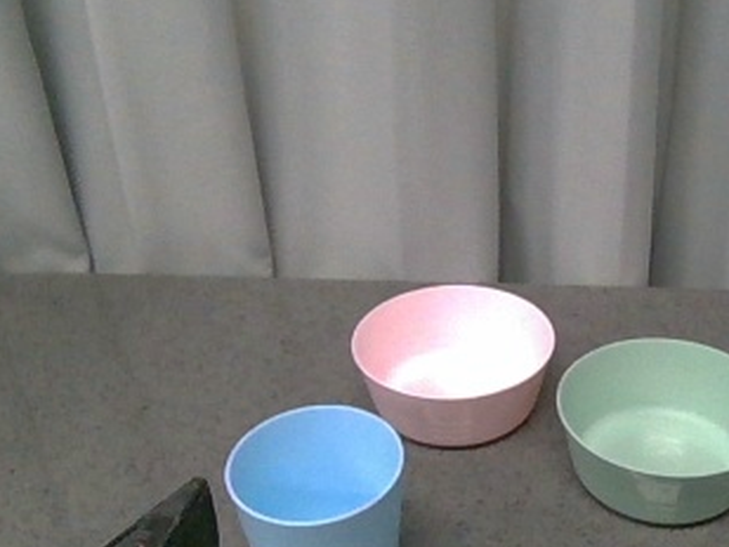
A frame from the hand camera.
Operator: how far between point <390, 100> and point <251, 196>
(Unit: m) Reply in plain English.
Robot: The distance separating point <390, 100> and point <251, 196> is roughly 0.136 m.
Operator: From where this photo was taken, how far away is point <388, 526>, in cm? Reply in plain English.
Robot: Along the camera's viewing axis, point <388, 526> is 40.9 cm out.
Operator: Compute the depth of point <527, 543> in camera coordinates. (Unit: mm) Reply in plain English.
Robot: Looking through the camera, point <527, 543> is about 469 mm away.
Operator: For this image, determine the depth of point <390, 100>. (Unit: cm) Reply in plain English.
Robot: Along the camera's viewing axis, point <390, 100> is 64.4 cm out.
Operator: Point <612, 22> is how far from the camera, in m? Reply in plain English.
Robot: The z-distance from the camera to point <612, 22> is 0.593 m.
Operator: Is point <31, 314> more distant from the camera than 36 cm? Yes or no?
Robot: yes
